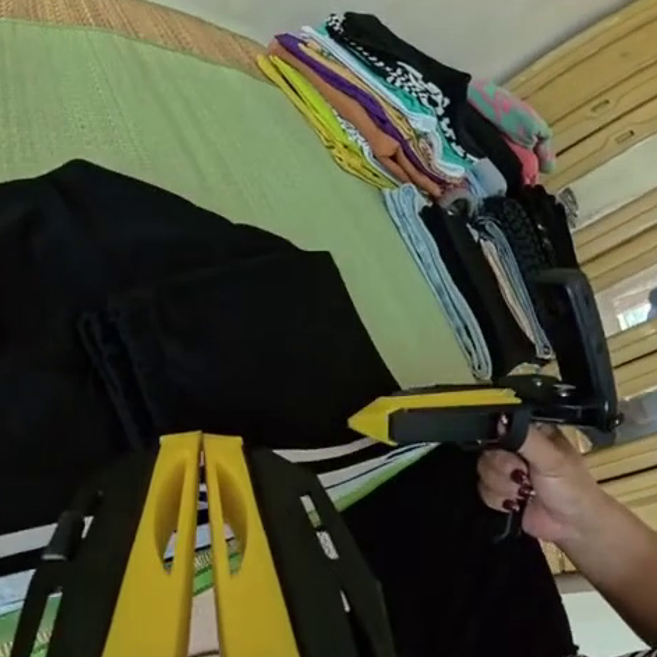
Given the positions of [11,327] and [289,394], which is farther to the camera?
[289,394]

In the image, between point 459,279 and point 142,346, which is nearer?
point 142,346

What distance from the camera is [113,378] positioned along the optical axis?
22.8cm

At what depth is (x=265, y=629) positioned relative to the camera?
5.6cm

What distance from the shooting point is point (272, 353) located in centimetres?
33.7

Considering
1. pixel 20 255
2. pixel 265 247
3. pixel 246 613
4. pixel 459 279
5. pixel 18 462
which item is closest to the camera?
pixel 246 613

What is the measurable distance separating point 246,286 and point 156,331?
0.108m

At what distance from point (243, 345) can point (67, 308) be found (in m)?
0.140

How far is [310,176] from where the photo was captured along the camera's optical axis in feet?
2.251

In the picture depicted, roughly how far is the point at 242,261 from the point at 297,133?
0.521 meters

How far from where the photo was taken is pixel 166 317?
279 millimetres

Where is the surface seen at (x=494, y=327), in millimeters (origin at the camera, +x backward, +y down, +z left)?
(-784, -18, -330)

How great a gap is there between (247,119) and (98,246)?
1.604 feet

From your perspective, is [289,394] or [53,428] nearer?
[53,428]

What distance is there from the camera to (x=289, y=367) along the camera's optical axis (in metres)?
0.344

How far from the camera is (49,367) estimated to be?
0.204 m

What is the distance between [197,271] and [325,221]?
335 millimetres

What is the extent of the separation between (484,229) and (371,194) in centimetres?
54.6

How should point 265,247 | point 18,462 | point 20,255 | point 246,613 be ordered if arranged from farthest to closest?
point 265,247, point 20,255, point 18,462, point 246,613

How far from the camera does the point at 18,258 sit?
0.728ft

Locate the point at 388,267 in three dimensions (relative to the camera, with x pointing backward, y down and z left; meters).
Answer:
(-0.700, -0.106, -0.104)

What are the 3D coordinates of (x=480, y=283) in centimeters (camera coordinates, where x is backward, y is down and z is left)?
(-83.5, -10.4, -31.9)

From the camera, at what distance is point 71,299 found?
24.0 centimetres
